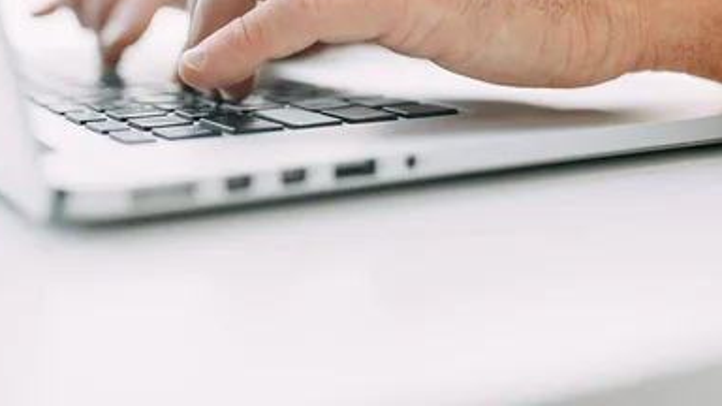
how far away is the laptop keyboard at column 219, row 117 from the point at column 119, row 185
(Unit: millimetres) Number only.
91
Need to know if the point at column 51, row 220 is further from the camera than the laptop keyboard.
no
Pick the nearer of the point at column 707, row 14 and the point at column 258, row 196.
point at column 258, row 196
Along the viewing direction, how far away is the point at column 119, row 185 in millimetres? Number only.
432
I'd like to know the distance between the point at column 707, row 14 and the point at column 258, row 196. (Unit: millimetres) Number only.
181
